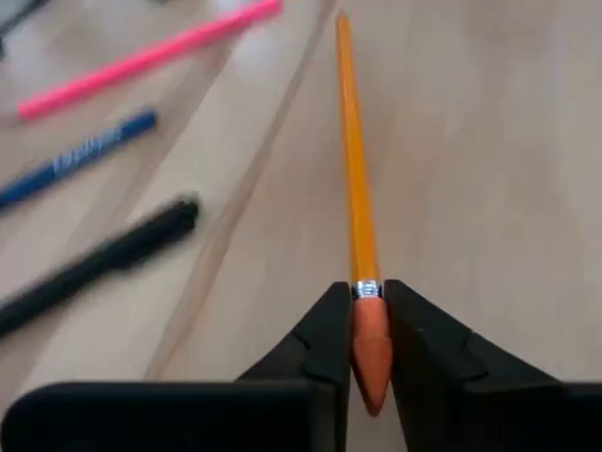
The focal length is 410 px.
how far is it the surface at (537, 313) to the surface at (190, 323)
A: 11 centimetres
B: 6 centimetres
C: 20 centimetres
A
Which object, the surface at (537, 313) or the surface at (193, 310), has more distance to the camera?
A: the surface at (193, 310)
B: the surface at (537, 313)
A
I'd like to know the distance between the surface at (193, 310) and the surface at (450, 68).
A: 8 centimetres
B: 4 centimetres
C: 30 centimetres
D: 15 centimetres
D
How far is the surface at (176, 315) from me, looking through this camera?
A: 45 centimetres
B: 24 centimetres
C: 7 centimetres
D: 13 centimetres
D
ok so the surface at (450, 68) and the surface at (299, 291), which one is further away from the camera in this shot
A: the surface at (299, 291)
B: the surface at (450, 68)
B
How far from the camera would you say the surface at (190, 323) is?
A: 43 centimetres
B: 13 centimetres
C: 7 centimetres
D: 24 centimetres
B
